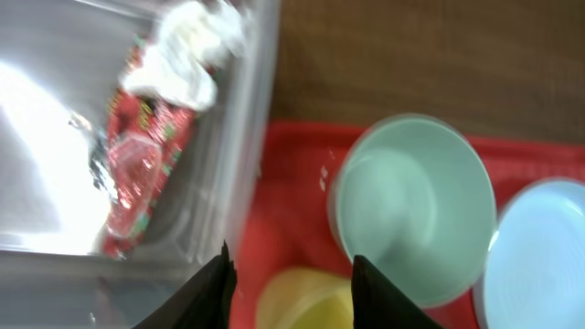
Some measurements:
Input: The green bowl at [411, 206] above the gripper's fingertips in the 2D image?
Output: Yes
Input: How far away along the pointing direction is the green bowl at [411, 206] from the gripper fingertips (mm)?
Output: 133 mm
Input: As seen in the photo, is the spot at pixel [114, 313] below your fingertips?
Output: Yes
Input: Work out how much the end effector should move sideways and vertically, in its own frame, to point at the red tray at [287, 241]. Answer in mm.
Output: Left 3 mm and down 70 mm
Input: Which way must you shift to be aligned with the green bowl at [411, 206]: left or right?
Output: Right
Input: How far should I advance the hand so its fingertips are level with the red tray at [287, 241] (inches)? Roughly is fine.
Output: 4 in
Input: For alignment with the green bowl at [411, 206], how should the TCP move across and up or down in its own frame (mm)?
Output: Right 98 mm and down 65 mm
